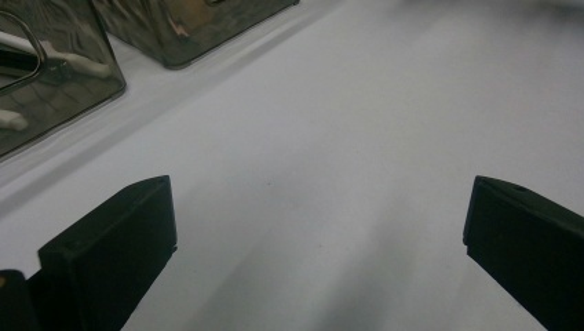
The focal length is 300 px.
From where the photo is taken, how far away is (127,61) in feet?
0.662

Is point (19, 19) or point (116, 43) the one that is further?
point (116, 43)

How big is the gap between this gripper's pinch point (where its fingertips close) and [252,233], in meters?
0.040

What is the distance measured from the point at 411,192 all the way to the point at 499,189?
79mm

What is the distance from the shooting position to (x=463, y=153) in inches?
6.79

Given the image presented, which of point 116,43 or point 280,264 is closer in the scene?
point 280,264

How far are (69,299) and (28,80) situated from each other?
13.4cm

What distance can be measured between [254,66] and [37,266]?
15.9 cm

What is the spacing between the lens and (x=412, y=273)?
0.127m

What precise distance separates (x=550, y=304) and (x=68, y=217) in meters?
0.169

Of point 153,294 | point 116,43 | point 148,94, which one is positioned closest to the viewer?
point 153,294

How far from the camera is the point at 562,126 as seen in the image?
19.4cm

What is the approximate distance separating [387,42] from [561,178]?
151 mm

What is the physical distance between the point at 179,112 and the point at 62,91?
0.188 ft

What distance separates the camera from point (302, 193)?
148 mm

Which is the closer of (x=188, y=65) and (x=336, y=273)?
(x=336, y=273)

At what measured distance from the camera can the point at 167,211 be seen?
0.081 meters

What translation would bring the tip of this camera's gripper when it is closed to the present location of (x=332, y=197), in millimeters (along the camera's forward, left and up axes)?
(34, -10, -8)

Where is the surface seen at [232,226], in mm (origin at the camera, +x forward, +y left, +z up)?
(134, 27, -27)

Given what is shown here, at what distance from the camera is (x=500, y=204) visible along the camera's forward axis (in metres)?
0.073

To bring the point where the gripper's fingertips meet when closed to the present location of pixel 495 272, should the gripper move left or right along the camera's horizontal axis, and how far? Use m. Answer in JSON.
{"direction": "right", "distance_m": 0.043}

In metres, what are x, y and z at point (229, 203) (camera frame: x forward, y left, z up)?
(0.141, 0.030, -0.018)

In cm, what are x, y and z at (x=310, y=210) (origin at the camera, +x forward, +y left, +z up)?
(14.2, -0.9, -2.1)

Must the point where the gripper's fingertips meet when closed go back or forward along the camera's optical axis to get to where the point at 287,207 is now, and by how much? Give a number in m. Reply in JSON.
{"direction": "forward", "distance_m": 0.029}

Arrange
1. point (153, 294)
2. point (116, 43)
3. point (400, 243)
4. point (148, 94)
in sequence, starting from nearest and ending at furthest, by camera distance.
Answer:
point (153, 294) < point (400, 243) < point (148, 94) < point (116, 43)

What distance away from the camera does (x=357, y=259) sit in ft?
0.424

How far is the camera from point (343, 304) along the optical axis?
0.386ft
